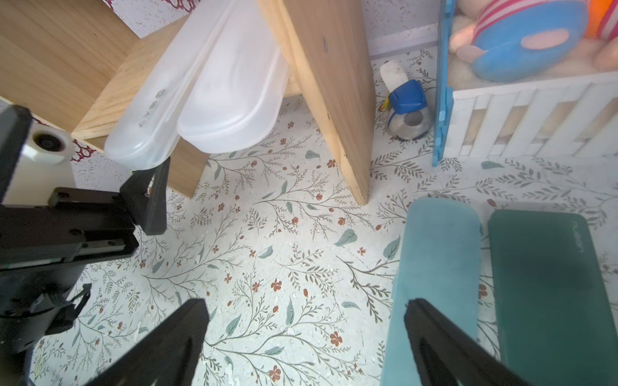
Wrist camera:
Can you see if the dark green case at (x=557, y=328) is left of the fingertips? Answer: nope
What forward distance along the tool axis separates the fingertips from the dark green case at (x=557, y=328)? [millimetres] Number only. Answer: 53
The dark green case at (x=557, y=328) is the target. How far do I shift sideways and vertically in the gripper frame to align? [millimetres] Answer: 211 to the right; 93 down
